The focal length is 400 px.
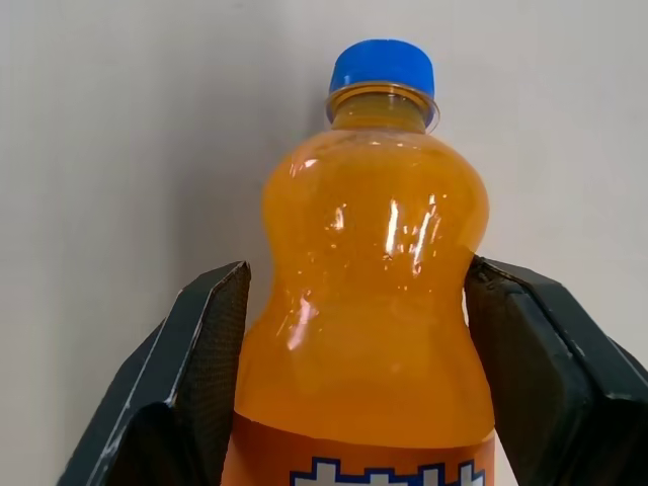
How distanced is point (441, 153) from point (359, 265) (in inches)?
1.21

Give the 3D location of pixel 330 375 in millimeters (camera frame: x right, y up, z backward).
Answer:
(2, -25, -75)

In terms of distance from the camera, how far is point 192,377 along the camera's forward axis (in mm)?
61

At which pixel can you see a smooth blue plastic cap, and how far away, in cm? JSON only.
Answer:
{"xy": [382, 68], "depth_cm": 9.3}

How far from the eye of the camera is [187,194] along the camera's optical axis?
130mm

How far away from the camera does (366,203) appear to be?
0.080m

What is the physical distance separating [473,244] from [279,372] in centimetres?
5.0

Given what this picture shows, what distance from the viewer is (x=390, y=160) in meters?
0.082

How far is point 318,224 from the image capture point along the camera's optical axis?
82 millimetres

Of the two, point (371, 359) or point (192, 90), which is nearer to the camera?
point (371, 359)

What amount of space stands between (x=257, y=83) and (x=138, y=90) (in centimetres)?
4.2

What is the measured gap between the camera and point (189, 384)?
0.060m

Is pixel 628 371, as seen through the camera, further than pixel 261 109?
No

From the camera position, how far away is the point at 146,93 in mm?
139

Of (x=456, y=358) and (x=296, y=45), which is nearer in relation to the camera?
(x=456, y=358)

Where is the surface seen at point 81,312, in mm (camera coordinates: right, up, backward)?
(-76, -22, -126)

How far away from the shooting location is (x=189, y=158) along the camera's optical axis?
133 mm

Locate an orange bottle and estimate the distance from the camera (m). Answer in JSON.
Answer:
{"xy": [374, 284], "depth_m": 0.081}
